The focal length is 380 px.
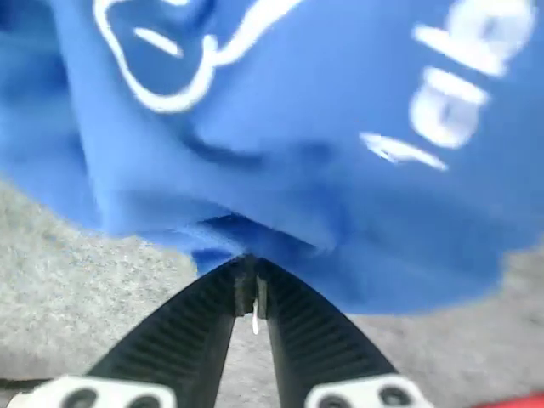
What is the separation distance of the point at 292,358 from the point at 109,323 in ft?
0.544

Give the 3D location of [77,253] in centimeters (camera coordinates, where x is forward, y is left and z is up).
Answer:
(19.1, 10.1, -2.5)

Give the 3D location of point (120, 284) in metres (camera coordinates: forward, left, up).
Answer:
(0.201, 0.084, -0.042)

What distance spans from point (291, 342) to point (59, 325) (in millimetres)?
185

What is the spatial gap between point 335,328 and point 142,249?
0.398 ft

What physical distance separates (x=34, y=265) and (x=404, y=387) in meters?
0.194

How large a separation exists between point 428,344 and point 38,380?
0.245 meters

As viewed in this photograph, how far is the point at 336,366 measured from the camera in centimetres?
8.5

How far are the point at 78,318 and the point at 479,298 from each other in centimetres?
21.4

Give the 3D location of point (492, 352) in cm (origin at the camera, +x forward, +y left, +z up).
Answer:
(20.8, -11.5, -8.0)

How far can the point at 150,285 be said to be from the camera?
0.199 m

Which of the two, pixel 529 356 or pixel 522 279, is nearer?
pixel 522 279

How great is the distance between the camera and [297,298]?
111 mm

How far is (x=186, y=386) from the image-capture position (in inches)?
3.10

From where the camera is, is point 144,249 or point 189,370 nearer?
point 189,370

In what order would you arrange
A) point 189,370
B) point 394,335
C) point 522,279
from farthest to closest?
point 394,335 > point 522,279 > point 189,370

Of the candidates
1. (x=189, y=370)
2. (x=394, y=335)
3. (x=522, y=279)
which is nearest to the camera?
(x=189, y=370)

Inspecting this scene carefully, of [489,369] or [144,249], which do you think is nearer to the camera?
[144,249]

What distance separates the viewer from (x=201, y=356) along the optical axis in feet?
0.288

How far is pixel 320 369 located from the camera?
84 mm

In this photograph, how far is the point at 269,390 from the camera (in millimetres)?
238

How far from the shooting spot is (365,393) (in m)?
0.074

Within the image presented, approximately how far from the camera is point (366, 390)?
75mm
